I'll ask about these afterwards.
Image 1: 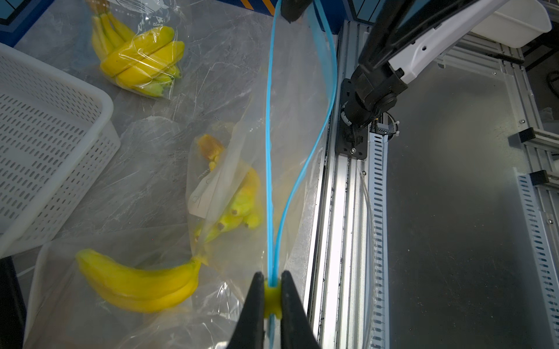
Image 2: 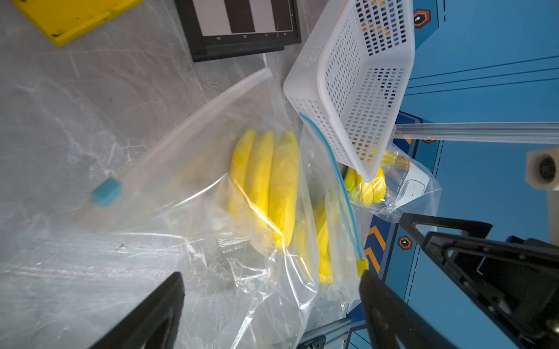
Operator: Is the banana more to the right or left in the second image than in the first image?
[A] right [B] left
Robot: [A]
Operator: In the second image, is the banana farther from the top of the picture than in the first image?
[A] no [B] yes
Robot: [B]
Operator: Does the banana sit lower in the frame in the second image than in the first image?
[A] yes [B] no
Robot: [A]
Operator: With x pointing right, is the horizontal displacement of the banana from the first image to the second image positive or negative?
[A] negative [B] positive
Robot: [B]
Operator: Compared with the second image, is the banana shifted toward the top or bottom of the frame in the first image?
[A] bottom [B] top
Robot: [B]
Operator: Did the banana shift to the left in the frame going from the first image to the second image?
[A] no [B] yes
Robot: [A]
